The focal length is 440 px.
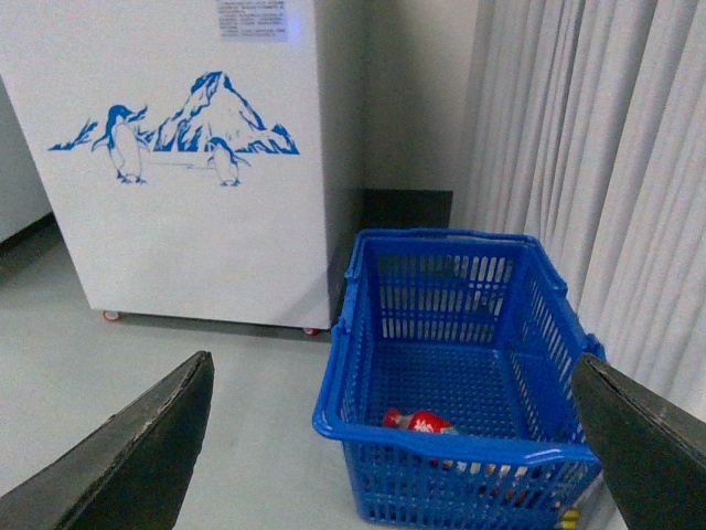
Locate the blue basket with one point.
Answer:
[441, 443]

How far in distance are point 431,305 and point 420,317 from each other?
0.107 feet

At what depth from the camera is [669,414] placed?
0.077m

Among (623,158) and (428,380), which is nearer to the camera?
(623,158)

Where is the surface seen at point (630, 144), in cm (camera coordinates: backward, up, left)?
(-45.1, 13.1, -28.7)

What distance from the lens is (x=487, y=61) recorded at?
99.1cm

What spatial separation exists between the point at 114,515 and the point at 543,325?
0.645 m

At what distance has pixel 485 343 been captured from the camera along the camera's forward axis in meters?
0.842

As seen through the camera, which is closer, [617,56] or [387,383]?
[617,56]

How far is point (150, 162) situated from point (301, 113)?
258 millimetres

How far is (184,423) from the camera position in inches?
3.31

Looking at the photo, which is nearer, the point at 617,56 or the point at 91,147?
the point at 617,56

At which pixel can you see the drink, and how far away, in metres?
[419, 422], 0.639 metres

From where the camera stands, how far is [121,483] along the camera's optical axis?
0.067 m

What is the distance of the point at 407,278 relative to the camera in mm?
791

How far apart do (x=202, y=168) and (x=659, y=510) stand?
0.709 m

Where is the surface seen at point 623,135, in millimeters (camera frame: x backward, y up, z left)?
(-461, 143, -286)

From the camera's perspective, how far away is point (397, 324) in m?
0.838

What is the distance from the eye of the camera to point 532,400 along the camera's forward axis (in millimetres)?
680
